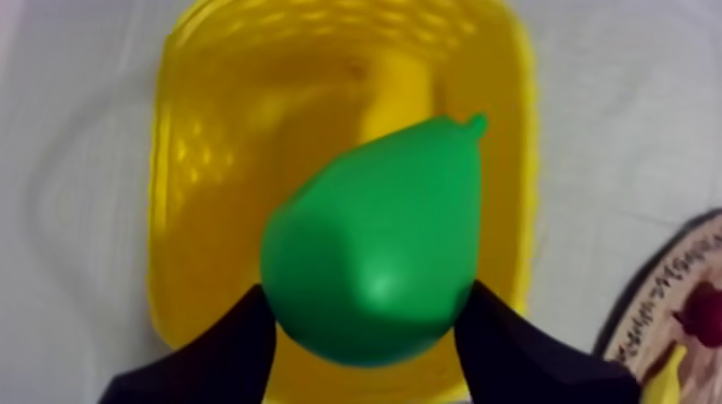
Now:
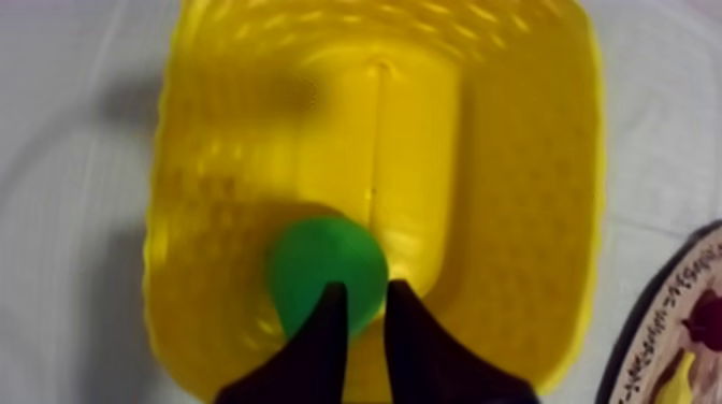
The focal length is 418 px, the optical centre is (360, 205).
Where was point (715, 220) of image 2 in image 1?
[712, 209]
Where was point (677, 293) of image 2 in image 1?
[666, 285]
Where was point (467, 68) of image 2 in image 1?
[436, 66]
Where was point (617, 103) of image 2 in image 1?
[601, 90]
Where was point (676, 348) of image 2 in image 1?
[667, 340]
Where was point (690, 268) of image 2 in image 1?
[681, 259]
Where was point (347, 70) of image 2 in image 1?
[326, 74]
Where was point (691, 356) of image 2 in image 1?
[682, 350]
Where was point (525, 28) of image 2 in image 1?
[471, 30]
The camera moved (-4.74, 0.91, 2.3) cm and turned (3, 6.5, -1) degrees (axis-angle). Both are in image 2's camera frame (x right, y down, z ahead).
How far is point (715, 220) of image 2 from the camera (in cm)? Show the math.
Match in image 1: (712, 209)
Lens distortion: too large to triangulate
Depth ~ 28.0 cm
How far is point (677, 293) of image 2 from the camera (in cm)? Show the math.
Match in image 1: (666, 285)
Lens distortion: too large to triangulate
Depth ~ 26.6 cm
